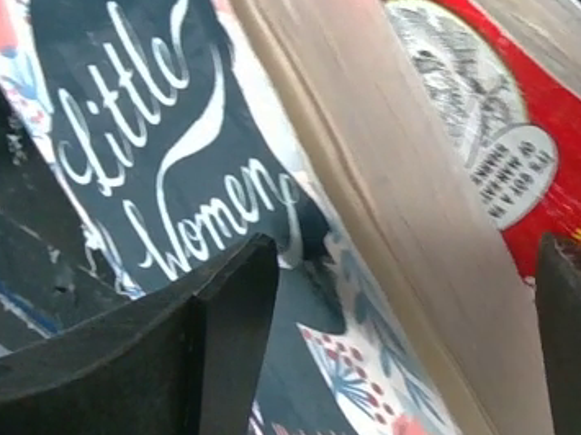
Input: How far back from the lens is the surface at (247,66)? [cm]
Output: about 13.4 cm
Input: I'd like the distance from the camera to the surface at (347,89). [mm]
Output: about 140 mm
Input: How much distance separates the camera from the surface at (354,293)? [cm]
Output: about 15.2 cm
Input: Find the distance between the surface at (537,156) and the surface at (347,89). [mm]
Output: about 41 mm
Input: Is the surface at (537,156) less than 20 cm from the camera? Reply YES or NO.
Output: YES
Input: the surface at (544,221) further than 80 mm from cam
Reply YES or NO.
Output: YES
